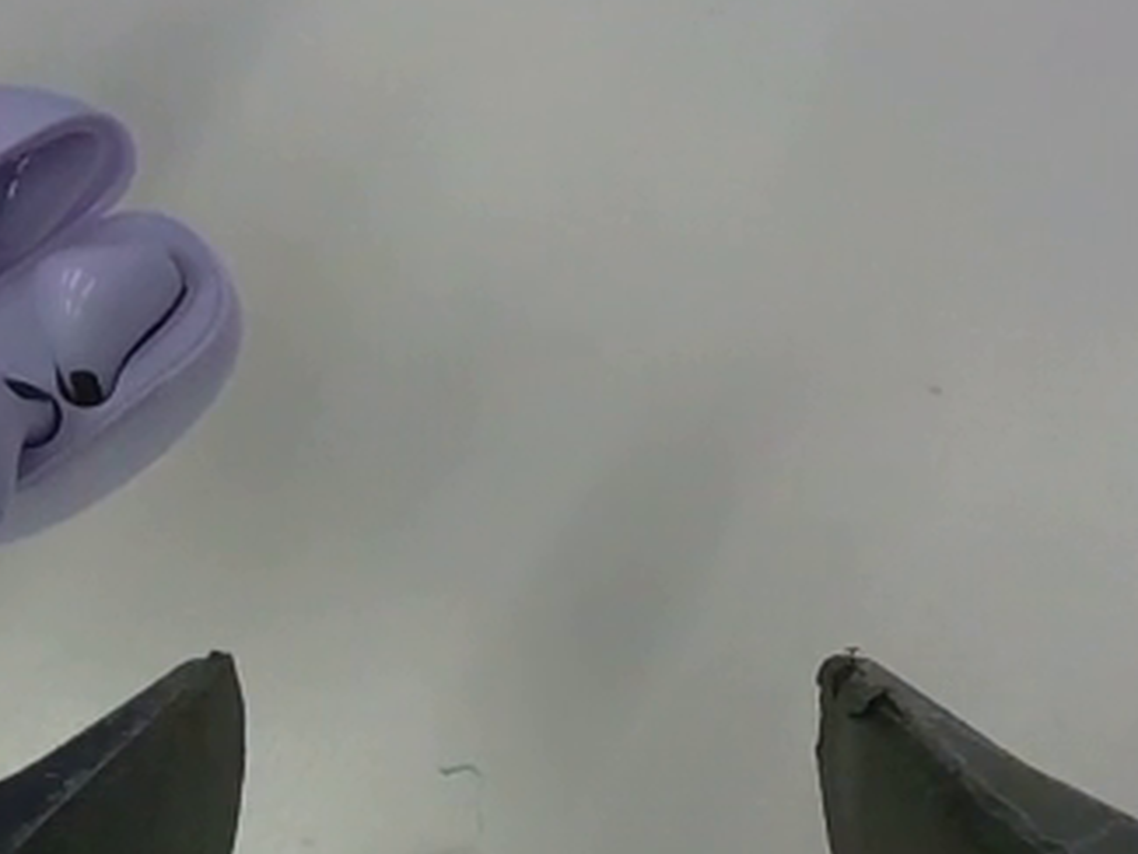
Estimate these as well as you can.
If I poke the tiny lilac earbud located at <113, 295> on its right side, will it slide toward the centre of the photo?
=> no
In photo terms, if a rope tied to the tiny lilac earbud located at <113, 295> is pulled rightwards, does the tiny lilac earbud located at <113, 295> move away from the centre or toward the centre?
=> toward the centre
